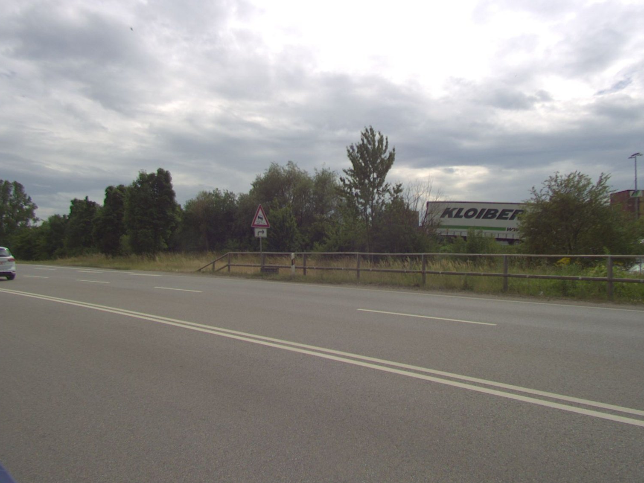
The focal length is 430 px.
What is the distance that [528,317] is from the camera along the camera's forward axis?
8.65 meters

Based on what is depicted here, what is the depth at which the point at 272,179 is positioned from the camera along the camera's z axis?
46200 millimetres

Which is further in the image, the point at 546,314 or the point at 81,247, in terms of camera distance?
the point at 81,247

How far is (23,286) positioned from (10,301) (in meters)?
5.82

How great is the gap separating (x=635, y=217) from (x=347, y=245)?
17734 millimetres

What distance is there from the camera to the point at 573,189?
19068 mm

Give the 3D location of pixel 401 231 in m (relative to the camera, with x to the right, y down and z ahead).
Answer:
(4.83, -0.60, 25.92)

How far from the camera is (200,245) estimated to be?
1855 inches

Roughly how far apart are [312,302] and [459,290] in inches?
195

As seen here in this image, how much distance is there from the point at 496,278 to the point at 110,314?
11346 mm

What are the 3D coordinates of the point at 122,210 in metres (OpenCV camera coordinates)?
(-21.36, -3.21, 45.28)

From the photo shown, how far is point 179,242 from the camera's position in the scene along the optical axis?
5234 cm

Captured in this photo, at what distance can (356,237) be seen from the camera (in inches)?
1155

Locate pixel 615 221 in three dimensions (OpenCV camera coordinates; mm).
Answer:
(12466, -840, 18275)

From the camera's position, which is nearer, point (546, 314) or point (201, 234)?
point (546, 314)

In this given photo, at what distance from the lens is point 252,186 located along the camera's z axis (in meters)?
50.7

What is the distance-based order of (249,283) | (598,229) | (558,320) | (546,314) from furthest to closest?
1. (598,229)
2. (249,283)
3. (546,314)
4. (558,320)

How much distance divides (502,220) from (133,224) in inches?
1321

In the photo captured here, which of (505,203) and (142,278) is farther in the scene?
(505,203)

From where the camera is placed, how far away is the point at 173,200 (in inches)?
1536

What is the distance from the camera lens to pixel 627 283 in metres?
11.6

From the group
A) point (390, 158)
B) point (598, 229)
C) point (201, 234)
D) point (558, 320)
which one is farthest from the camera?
point (201, 234)

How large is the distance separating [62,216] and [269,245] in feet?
135
